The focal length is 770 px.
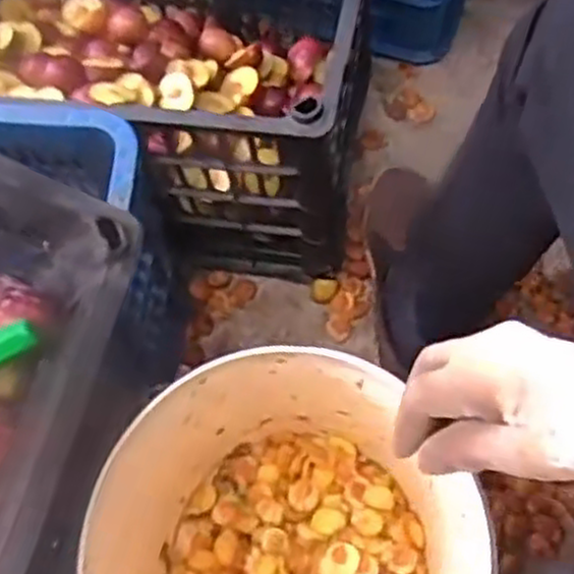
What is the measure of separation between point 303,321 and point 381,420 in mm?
204

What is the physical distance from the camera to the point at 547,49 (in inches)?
17.84

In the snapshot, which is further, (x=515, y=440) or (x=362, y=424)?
(x=362, y=424)

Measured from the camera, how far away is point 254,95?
0.851 meters

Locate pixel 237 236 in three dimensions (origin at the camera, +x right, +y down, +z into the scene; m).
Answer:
(-0.052, -0.055, 0.816)

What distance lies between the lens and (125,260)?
1.549 ft

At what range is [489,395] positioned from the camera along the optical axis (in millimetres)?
392

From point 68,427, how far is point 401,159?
0.594 meters

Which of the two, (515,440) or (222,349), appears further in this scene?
(222,349)

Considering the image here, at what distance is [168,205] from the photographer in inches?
30.51

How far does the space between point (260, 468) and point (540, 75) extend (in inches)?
17.88

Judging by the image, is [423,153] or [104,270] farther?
[423,153]

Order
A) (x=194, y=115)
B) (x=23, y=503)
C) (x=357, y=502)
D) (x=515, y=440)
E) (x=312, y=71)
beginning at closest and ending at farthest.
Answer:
(x=515, y=440) → (x=23, y=503) → (x=194, y=115) → (x=357, y=502) → (x=312, y=71)

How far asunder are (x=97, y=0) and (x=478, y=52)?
49.9 cm

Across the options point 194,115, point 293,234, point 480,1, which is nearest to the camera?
point 194,115

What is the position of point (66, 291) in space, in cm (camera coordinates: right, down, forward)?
(-14.8, 0.2, 52.5)

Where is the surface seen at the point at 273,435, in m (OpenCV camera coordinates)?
(-0.012, 0.139, 0.755)

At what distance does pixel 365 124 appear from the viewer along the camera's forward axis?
93.3 centimetres

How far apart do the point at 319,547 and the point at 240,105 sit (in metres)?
0.449

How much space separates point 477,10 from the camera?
39.51 inches

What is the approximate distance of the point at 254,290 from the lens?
864 mm

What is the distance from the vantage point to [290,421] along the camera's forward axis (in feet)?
2.464

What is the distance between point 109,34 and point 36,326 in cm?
46.8
